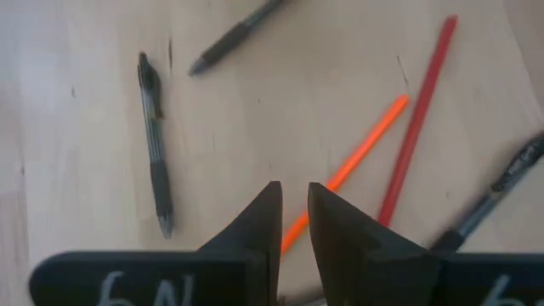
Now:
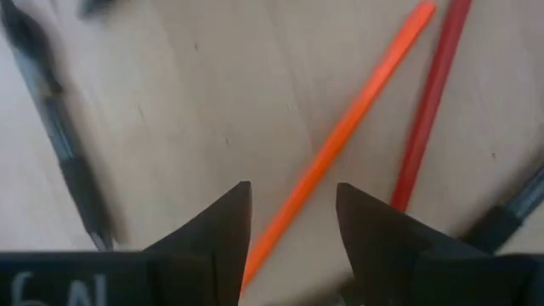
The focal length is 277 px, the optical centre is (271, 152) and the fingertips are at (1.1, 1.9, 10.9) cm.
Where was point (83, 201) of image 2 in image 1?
[160, 191]
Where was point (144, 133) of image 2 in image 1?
[211, 154]
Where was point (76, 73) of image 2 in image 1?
[175, 107]
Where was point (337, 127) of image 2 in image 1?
[344, 166]
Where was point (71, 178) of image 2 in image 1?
[155, 174]
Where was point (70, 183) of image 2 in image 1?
[153, 177]
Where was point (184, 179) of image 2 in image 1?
[234, 188]
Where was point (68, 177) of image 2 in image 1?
[153, 173]
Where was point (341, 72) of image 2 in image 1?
[349, 133]
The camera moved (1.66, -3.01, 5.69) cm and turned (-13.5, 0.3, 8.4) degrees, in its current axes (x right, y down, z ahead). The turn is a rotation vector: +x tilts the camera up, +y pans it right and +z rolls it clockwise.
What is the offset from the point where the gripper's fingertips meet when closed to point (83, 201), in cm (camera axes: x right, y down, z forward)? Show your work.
Same point in image 1: (160, 191)
Lens distortion: small
With the camera's turn undone = (160, 191) rotated by (13.5, -0.3, -8.4) degrees = (162, 141)
Shift in x = 162 - 83 = 79 px
Pixels from centre = 162 - 271 = -109 px
Depth = (focal length * move right - pixels from centre * move ahead) / shift = (277 * 1.66 - (-109) * 5.69) / 79 = (459.82 - (-620.21)) / 79 = 1080.03 / 79 = 13.7 cm
Right of the camera = (x - centre x) * depth / focal length = (83 - 271) * 13.7 / 277 = -9.3 cm
Down from the camera = (y - centre y) * depth / focal length = (201 - 152) * 13.7 / 277 = 2.4 cm
From the fingertips = (right, down, depth) - fingertips = (-9.3, 2.4, 13.7) - (1.1, 1.9, 10.9) = (-10.4, 0.5, 2.8) cm
Would closing now pinch that exact spot? no
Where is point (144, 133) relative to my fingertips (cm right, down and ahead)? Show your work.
Same point in image 1: (211, 154)
Lens distortion: small
With the camera's turn undone = (211, 154) rotated by (13.5, -0.3, -8.4) degrees = (204, 97)
Shift in x = 204 - 144 = 60 px
Pixels from centre = 204 - 271 = -67 px
Depth = (focal length * move right - pixels from centre * move ahead) / shift = (277 * 1.66 - (-67) * 5.69) / 60 = (459.82 - (-381.23)) / 60 = 841.05 / 60 = 14.0 cm
Right of the camera = (x - centre x) * depth / focal length = (144 - 271) * 14.0 / 277 = -6.4 cm
Down from the camera = (y - centre y) * depth / focal length = (133 - 152) * 14.0 / 277 = -1.0 cm
From the fingertips = (right, down, depth) - fingertips = (-6.4, -1.0, 14.0) - (1.1, 1.9, 10.9) = (-7.5, -2.9, 3.1) cm
Would closing now pinch that exact spot? no
